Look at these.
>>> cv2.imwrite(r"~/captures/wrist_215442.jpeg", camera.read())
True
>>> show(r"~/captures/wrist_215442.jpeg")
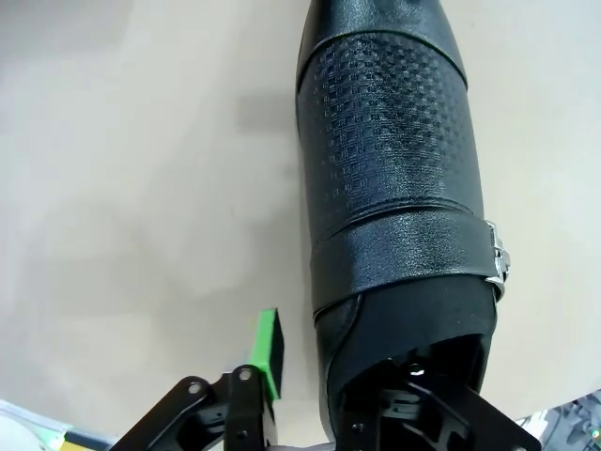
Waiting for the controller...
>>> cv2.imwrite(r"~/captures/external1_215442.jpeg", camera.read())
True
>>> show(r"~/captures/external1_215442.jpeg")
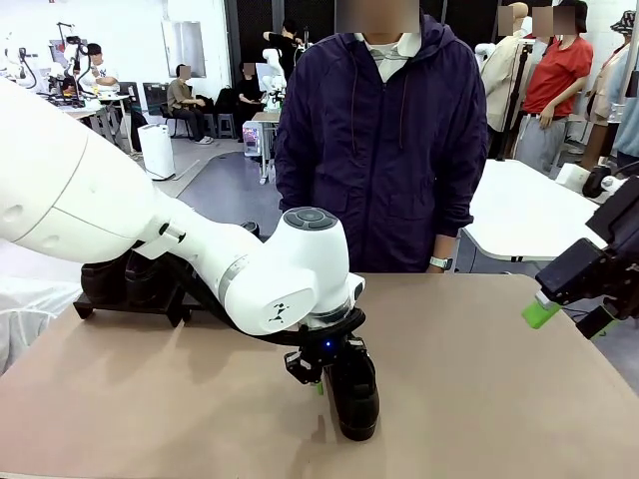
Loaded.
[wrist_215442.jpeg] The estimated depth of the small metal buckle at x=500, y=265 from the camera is 4.1 in.
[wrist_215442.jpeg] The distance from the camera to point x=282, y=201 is 6.8 in.
